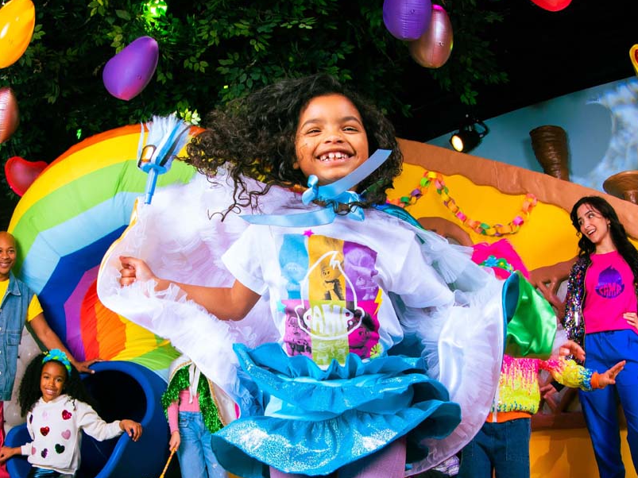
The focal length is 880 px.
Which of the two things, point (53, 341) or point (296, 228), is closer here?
point (296, 228)

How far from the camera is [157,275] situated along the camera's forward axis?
2579mm

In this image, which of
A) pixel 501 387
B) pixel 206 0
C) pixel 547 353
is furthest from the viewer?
pixel 206 0

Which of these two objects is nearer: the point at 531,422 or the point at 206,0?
the point at 531,422

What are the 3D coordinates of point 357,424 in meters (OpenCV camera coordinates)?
(0.09, 0.44, 2.11)

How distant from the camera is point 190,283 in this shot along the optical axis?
261 cm

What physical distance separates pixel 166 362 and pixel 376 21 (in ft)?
7.42

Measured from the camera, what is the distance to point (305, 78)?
2678 mm

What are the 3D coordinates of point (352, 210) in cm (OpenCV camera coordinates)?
(9, -8, 243)

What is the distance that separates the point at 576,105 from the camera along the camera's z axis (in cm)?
647

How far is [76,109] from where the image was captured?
5722 millimetres

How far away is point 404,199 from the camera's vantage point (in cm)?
492

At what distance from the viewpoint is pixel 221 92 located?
16.8ft

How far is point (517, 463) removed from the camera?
12.0ft

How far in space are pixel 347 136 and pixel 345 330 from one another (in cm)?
57

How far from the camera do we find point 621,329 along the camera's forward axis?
400 centimetres

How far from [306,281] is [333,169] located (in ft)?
1.09

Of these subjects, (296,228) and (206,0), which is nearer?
(296,228)

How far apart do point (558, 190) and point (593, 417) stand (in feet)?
3.92

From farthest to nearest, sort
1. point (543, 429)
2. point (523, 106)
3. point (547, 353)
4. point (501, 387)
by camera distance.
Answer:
point (523, 106) → point (543, 429) → point (501, 387) → point (547, 353)

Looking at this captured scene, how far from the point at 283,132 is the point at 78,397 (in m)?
2.28

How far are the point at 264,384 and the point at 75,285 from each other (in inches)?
116

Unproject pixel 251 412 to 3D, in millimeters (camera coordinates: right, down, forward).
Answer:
(-180, 462, 2361)
